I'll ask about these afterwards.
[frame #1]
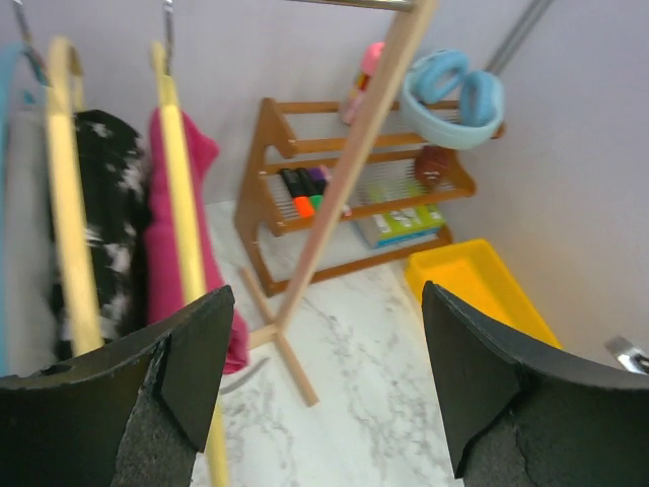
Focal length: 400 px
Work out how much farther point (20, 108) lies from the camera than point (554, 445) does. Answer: Roughly 248 millimetres.
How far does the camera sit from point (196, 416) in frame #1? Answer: It's roughly 116 millimetres from the lens.
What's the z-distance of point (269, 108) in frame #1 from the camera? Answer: It's about 578 millimetres away.
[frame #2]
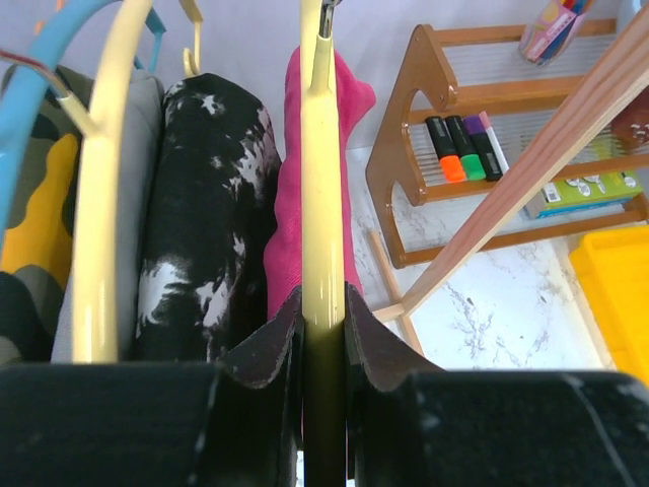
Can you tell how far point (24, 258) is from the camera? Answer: Close to 188 millimetres.
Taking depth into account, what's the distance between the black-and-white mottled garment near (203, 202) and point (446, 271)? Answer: I get 285 millimetres.
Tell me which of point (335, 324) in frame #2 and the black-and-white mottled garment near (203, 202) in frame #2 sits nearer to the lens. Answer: Point (335, 324) in frame #2 is closest.
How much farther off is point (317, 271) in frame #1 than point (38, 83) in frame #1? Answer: The gap is 446 millimetres.
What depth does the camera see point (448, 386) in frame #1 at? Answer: Estimated at 116 millimetres.
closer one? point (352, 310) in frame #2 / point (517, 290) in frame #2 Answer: That would be point (352, 310) in frame #2.
